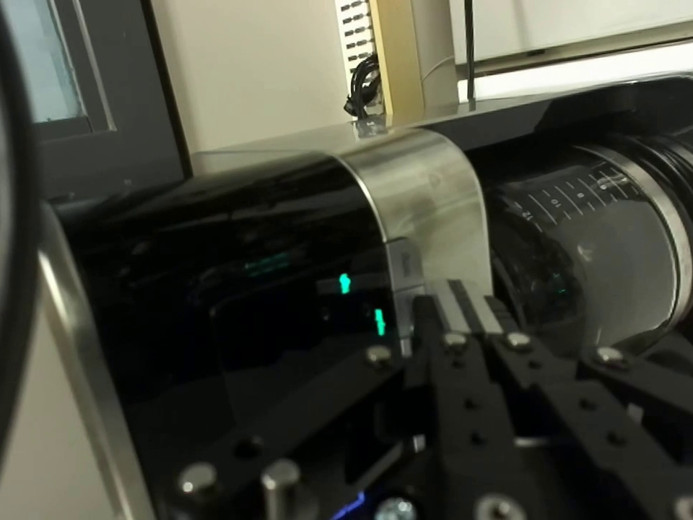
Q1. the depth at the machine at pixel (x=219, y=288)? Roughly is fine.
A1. Roughly 14 cm.

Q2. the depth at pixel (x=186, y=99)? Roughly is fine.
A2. Roughly 58 cm.

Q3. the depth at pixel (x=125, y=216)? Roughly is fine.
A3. Roughly 13 cm.

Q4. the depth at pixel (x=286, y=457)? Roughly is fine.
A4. Roughly 9 cm.

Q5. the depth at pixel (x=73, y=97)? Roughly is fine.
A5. Roughly 54 cm.

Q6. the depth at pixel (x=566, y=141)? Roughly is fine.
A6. Roughly 30 cm.

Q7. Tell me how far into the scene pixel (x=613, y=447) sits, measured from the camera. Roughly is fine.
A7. Maybe 9 cm.

